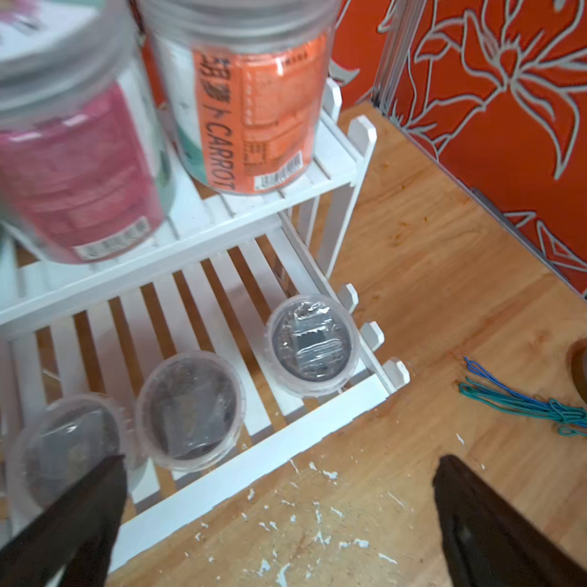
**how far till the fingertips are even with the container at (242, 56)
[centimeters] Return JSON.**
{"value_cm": 8.2}

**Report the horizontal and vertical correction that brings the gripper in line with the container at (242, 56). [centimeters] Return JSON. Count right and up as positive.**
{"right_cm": -1.2, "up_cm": 10.4}

